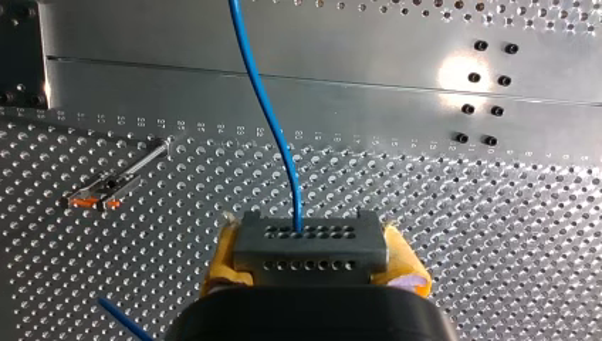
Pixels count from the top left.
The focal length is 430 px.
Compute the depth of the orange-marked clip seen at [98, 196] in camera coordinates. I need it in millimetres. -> about 299 millimeters
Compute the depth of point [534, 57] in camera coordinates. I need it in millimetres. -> about 416 millimeters
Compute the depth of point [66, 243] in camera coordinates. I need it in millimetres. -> about 474 millimeters
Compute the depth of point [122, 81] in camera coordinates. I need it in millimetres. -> about 421 millimeters
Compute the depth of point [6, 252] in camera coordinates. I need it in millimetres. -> about 477 millimeters
